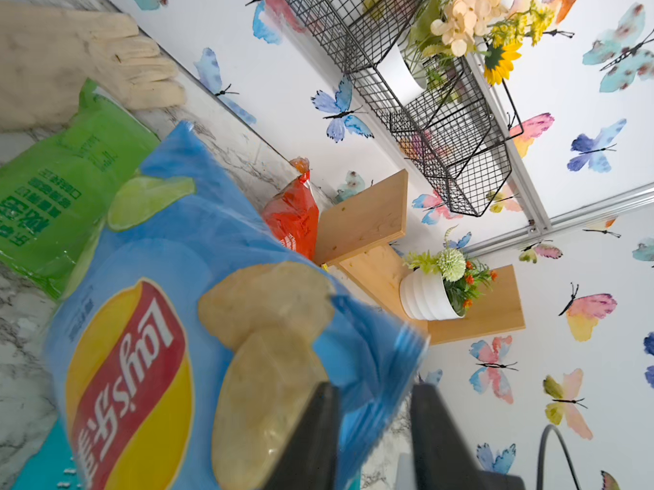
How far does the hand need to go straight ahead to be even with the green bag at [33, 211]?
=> Approx. 186 mm.
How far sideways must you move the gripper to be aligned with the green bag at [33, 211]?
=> 291 mm to the left.
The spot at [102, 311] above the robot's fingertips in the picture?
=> Yes.
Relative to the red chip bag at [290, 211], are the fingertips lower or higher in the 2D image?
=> Lower.
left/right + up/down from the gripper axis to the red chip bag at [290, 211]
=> 123 mm to the left, 127 mm down.
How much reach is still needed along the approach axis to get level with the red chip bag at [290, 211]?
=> Approx. 370 mm.
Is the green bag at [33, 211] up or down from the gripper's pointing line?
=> Down.
